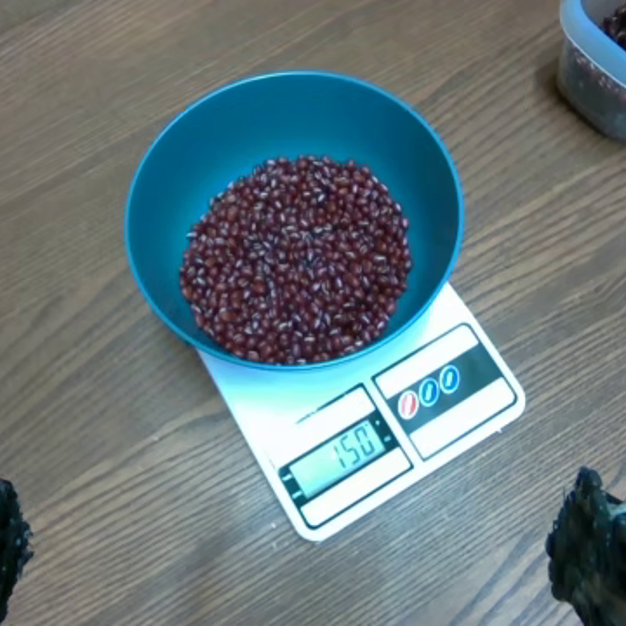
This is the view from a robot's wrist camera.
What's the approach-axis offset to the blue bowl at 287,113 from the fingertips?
27.4 centimeters more.
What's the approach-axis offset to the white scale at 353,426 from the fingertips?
19.0 centimeters more.
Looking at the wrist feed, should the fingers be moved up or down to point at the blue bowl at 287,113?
Go up.
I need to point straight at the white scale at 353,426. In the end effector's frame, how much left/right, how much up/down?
Move the gripper 3.1 centimeters to the right and 12.7 centimeters down.
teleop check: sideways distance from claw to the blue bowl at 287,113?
Maybe 0.7 centimeters to the left.
